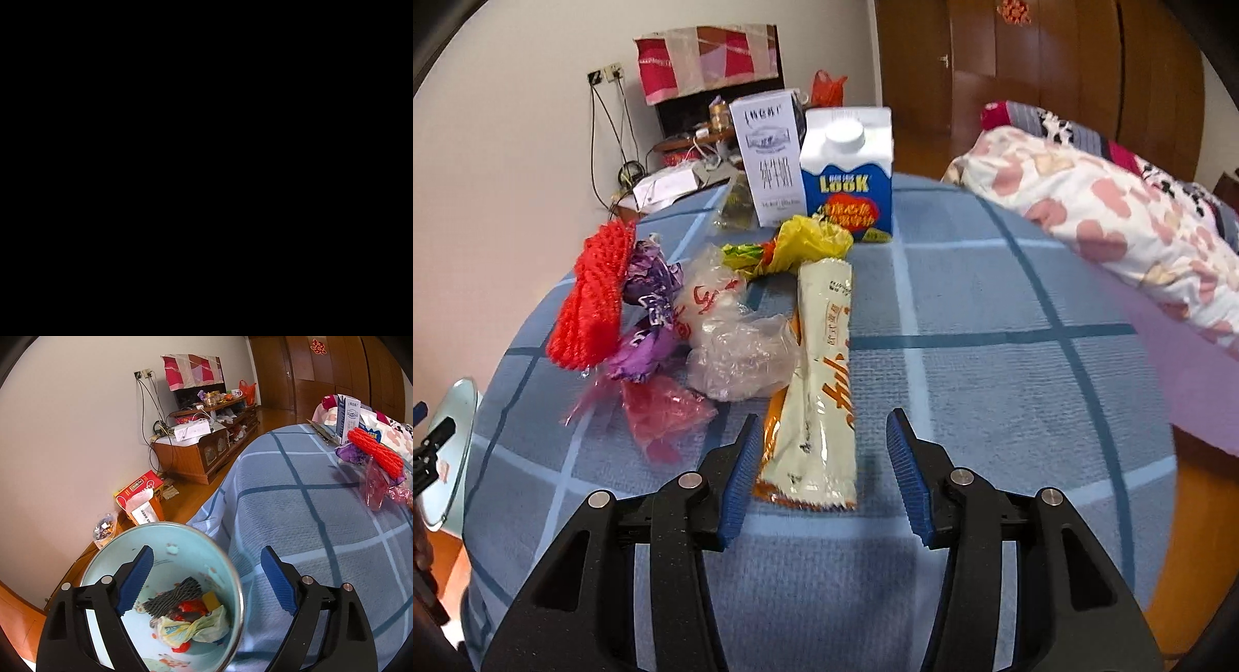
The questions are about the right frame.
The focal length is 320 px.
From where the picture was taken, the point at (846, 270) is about 8.0 inches away.
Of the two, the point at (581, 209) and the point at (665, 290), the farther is the point at (581, 209).
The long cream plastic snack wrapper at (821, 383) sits 6.1 inches from the camera.
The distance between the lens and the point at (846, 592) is 3.9 inches.
